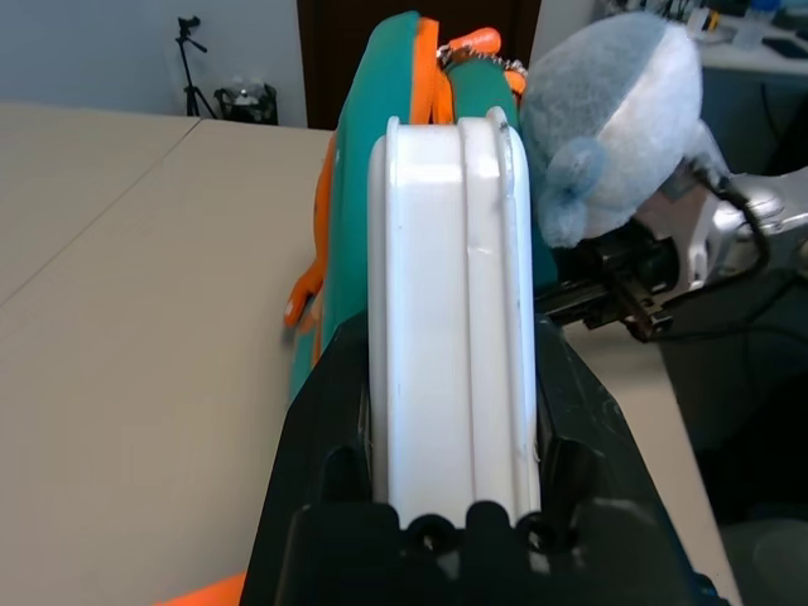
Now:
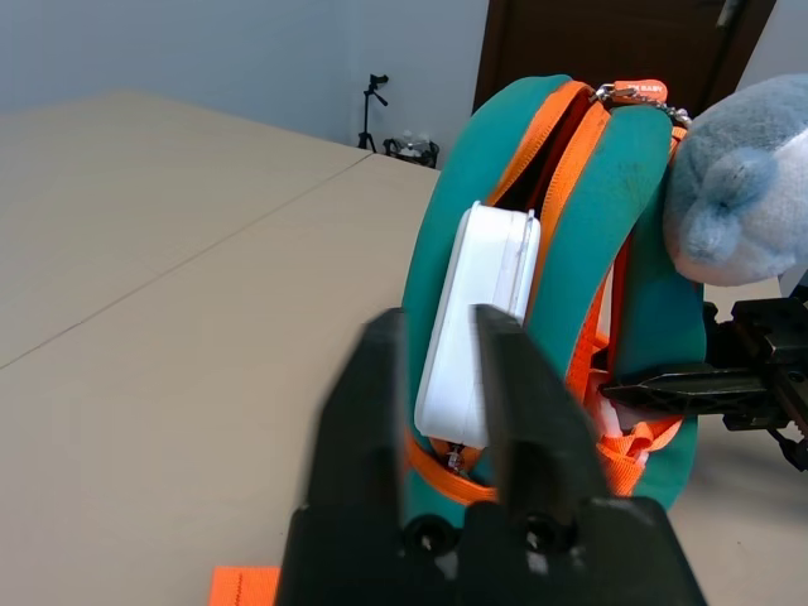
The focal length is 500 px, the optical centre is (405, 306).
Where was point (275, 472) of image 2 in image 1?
[195, 490]
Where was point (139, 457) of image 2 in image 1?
[36, 525]
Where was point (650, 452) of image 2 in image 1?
hidden
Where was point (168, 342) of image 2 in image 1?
[30, 390]
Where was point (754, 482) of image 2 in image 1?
[619, 362]
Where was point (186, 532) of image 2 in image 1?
[116, 582]
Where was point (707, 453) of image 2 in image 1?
[580, 348]
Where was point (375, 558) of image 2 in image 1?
on the gripper
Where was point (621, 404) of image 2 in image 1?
hidden
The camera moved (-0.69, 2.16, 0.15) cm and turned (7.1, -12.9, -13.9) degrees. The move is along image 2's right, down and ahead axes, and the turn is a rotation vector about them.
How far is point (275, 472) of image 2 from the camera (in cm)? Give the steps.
In image 1: (195, 490)
Lens distortion: small
Without the rotation = (195, 490) rotated by (-7.1, 12.9, 13.9) degrees = (267, 504)
Shift in y = 504 − 472 = 32 px
Pixels from centre = 504 − 306 = 198 px
Depth = (focal length × move down − pixels from centre × move ahead) / shift = (500 × 2.16 − 198 × 0.15) / 32 = (1080 − 29.7) / 32 = 1050.3 / 32 = 32.8 cm
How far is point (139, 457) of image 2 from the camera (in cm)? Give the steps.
In image 1: (36, 525)
Lens distortion: small
Without the rotation = (36, 525) rotated by (-7.1, 12.9, 13.9) degrees = (131, 490)
Shift in y = 490 − 457 = 33 px
Pixels from centre = 490 − 306 = 184 px
Depth = (focal length × move down − pixels from centre × move ahead) / shift = (500 × 2.16 − 184 × 0.15) / 33 = (1080 − 27.6) / 33 = 1052.4 / 33 = 31.9 cm
